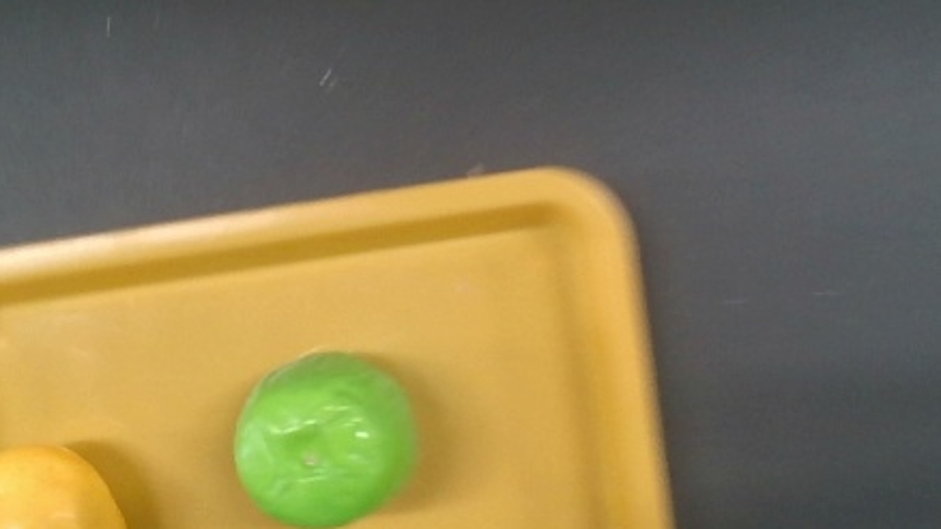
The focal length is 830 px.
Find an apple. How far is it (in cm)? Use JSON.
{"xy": [327, 441], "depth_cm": 31.2}
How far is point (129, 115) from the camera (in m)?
0.379
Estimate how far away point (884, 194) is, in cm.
37.8
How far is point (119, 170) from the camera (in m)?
0.380
